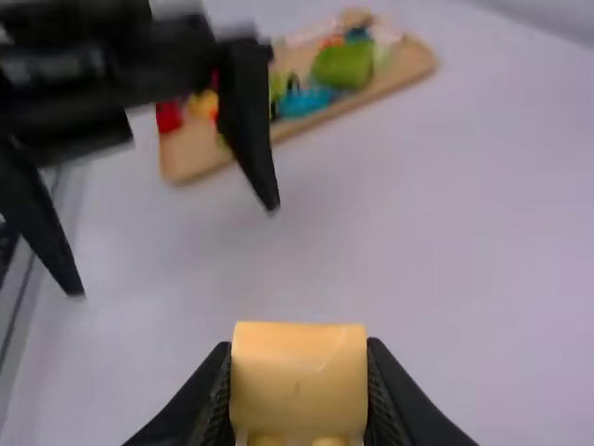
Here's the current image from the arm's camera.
As seen in the photo, which lies farther from the camera: the point at (246,264) or the yellow block at (299,379)? Reply in plain English.
Looking at the point at (246,264) and the yellow block at (299,379), the one further back is the point at (246,264).
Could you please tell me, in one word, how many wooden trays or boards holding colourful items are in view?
One
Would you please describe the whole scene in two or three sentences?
A pale, plain surface fills most of the view, with a light brown tray or board of colourful items near the top. Dark, blurry robot parts reach in from the upper left. At the bottom edge, a pale yellow-orange object sits between two dark gripper fingers.
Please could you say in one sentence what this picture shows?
It shows a close view of a dark gripper with a pale yellow-orange object between its fingers, above a pale surface with a tray of colourful items and another dark robot part in the background.
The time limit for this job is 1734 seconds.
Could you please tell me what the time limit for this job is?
The time limit for this job is 1734 seconds.
